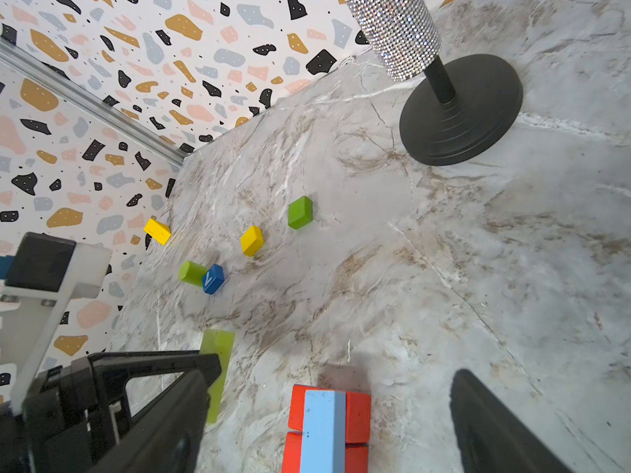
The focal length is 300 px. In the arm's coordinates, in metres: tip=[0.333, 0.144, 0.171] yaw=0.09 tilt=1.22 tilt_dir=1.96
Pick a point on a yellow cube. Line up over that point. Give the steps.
Yellow cube: at (252, 239)
Spot straight below the gripper: (479, 421)
Error right in the picture: about -0.235 m
Error up in the picture: about 0.209 m
Picture right, in the arm's axes = (cos(yaw), sin(yaw)) = (cos(0.09), sin(0.09)) = (0.996, 0.090)
Picture up, in the arm's axes = (-sin(yaw), cos(yaw)) = (-0.090, 0.996)
Move = error right * picture right + error up * picture up = -0.235 * (0.996, 0.090) + 0.209 * (-0.090, 0.996) = (-0.253, 0.187) m
New position = tip + move = (0.333, 0.144) + (-0.253, 0.187) = (0.080, 0.331) m
Length of the move = sqrt((-0.253)^2 + 0.187^2) = 0.315 m
Lined up before the move (within 0.02 m)? 0.315 >= 0.02, so no
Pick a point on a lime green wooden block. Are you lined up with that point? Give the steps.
Lime green wooden block: at (213, 346)
Spot straight below the gripper: (479, 421)
Error right in the picture: about -0.162 m
Error up in the picture: about 0.050 m
Picture right, in the arm's axes = (cos(yaw), sin(yaw)) = (cos(0.09), sin(0.09)) = (0.996, 0.090)
Picture up, in the arm's axes = (-sin(yaw), cos(yaw)) = (-0.090, 0.996)
Move = error right * picture right + error up * picture up = -0.162 * (0.996, 0.090) + 0.050 * (-0.090, 0.996) = (-0.166, 0.035) m
New position = tip + move = (0.333, 0.144) + (-0.166, 0.035) = (0.167, 0.179) m
Length of the move = sqrt((-0.166)^2 + 0.035^2) = 0.170 m
Lined up (within 0.02 m)? 0.170 >= 0.02, so no
